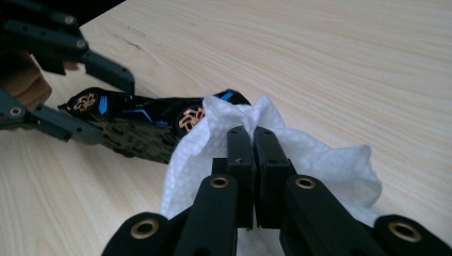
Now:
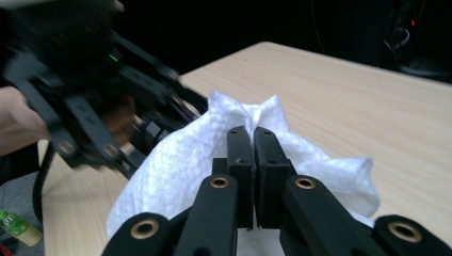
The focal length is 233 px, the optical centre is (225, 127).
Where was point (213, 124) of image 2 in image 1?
moved
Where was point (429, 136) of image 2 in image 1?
[410, 22]
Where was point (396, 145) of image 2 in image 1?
[370, 41]
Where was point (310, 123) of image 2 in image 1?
[267, 32]
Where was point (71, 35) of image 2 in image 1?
out of view
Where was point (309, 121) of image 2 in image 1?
[266, 30]
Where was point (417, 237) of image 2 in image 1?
on the gripper
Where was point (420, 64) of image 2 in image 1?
out of view
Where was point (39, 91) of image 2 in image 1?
out of view
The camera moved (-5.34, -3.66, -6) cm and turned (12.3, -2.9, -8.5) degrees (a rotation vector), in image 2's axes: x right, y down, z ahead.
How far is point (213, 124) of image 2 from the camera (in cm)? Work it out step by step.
Same point in image 1: it moved, so can't triangulate
Depth by eye ≈ 11.5 cm
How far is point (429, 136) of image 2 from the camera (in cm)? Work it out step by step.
Same point in image 1: (410, 22)
Lens distortion: small
Corrected for the turn = (410, 22) rotated by (-12.3, 2.9, 8.5) degrees = (428, 102)
Disparity in y = 102 - 136 = -34 px
Pixels from centre = 102 - 127 = -25 px
Depth = (focal length * move down - pixels from centre * move ahead) / disparity = (233 * (-3.66) - (-25) * (-6)) / (-34) = (-852.78 - 150) / (-34) = -1002.78 / (-34) = 29.5 cm
